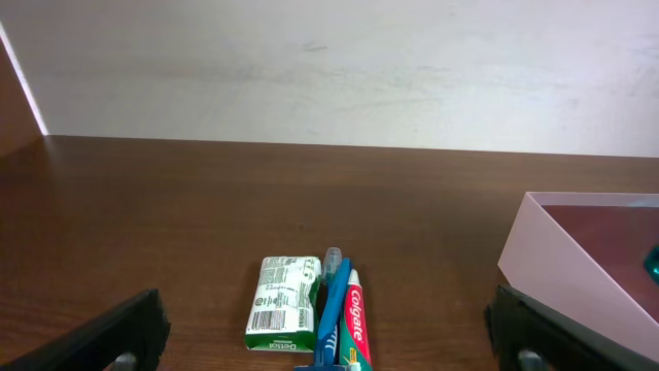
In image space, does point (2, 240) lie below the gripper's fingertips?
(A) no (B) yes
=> A
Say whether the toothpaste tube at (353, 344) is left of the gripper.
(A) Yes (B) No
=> B
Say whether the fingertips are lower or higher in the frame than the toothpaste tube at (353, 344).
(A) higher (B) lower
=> A
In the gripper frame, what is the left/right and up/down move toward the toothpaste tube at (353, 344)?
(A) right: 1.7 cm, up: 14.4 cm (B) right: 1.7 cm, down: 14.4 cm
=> B
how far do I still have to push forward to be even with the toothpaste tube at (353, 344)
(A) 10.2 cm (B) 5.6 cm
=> A
